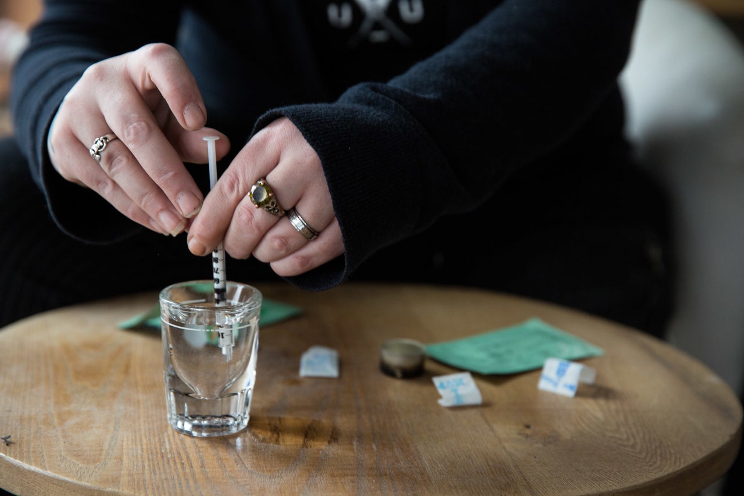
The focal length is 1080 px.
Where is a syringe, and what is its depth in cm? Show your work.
Position in the image: (220, 264)
Edge pixels: (210, 136), (226, 360)
Span in the image = √((226 - 210)² + (360 - 136)²) = 225 px
Physical span ≈ 10.8 cm
Distance = focal length · physical span / span in the image = 1080 · 10.8 / 225 = 51.8 cm
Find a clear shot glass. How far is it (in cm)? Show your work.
Position in the image: (209, 356)
Edge pixels: (209, 280), (209, 436)
Span in the image = 436 - 280 = 156 px
Physical span ≈ 7.3 cm
Distance = focal length · physical span / span in the image = 1080 · 7.3 / 156 = 50.5 cm
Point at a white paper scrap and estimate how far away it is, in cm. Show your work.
Position in the image: (565, 376)
Edge pixels: (540, 377), (596, 374)
Span in the image = √((596 - 540)² + (377 - 374)²) = 56 px
Physical span ≈ 3.0 cm
Distance = focal length · physical span / span in the image = 1080 · 3.0 / 56 = 57.9 cm
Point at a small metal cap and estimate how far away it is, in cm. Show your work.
Position in the image: (403, 357)
Edge pixels: (380, 358), (425, 357)
Span in the image = √((425 - 380)² + (358 - 357)²) = 45 px
Physical span ≈ 2.4 cm
Distance = focal length · physical span / span in the image = 1080 · 2.4 / 45 = 57.6 cm
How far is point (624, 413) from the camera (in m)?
0.555
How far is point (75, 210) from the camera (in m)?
0.587
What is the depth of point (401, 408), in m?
0.545
